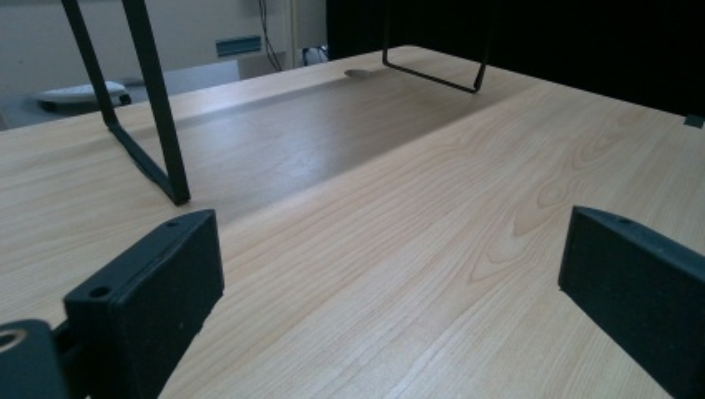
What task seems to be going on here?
Unclear; the gripper is open and empty.
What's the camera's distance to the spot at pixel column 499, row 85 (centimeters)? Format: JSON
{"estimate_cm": 71.0}
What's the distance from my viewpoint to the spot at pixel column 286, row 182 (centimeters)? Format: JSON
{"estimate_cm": 39.4}
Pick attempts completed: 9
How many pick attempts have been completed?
9 pick attempts have been completed.
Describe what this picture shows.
Two dark gripper fingers reach over a light wood-grain tabletop, with black metal frame legs standing on it further back.
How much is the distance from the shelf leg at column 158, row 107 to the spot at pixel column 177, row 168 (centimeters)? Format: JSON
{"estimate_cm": 7.5}
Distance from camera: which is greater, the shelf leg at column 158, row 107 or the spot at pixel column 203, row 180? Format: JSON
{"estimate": "spot at pixel column 203, row 180"}
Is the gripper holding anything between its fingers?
No, it's empty.
